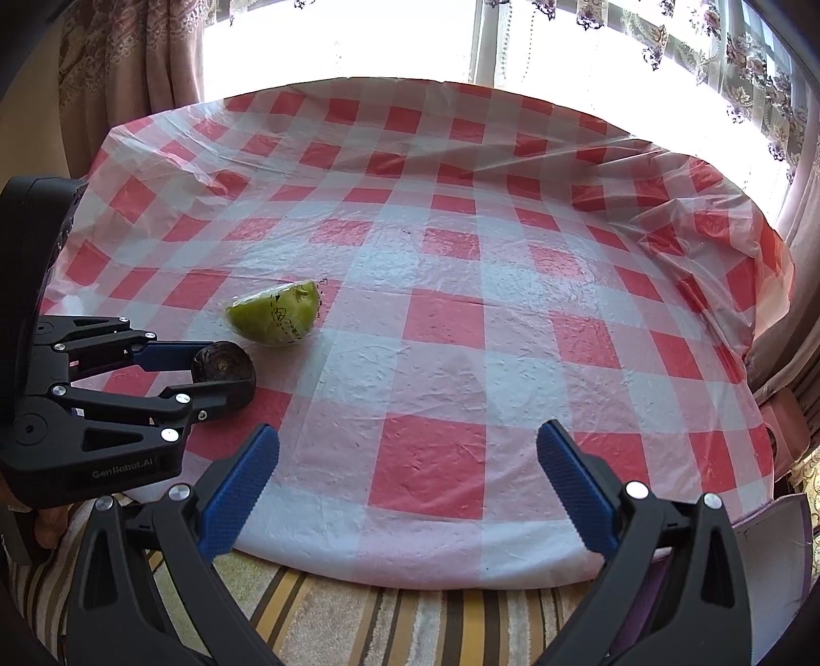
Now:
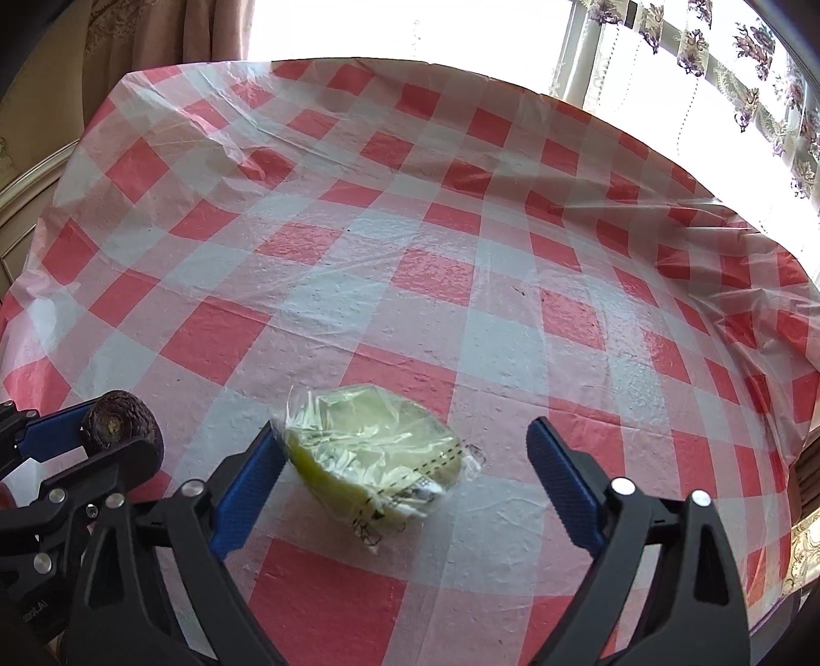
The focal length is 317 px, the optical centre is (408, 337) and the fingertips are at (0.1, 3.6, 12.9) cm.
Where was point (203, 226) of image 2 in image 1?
[186, 232]
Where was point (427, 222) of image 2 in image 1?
[351, 202]
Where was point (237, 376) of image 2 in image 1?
[209, 304]
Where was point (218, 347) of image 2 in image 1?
[198, 293]
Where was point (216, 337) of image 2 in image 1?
[197, 289]
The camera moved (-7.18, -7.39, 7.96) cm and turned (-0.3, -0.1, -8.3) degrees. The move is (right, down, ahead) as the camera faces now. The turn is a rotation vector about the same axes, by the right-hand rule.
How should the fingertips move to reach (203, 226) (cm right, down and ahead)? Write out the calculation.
Same point in image 1: (186, 232)
Lens distortion: too large to triangulate
Depth by eye ≈ 24.1 cm
Right of the camera ≈ -19.5 cm
Down from the camera ≈ -10.5 cm
Offset = (right, down, depth) - fingertips = (-19.5, -10.5, 24.1) - (0.1, 3.6, 12.9) = (-19.6, -14.1, 11.2) cm
Between the fingers? no
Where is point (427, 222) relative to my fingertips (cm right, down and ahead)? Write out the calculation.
Same point in image 1: (351, 202)
Lens distortion: too large to triangulate
Depth by eye ≈ 29.2 cm
Right of the camera ≈ 1.8 cm
Down from the camera ≈ -11.1 cm
Offset = (right, down, depth) - fingertips = (1.8, -11.1, 29.2) - (0.1, 3.6, 12.9) = (1.7, -14.7, 16.3) cm
Between the fingers? no
